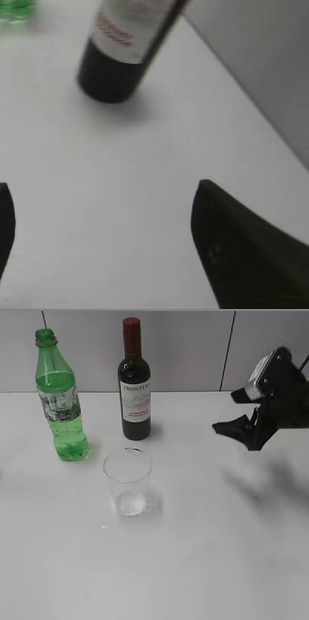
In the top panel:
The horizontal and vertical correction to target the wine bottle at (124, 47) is 1.7 cm to the right and 3.8 cm up.
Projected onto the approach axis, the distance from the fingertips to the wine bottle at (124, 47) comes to 15.7 cm.
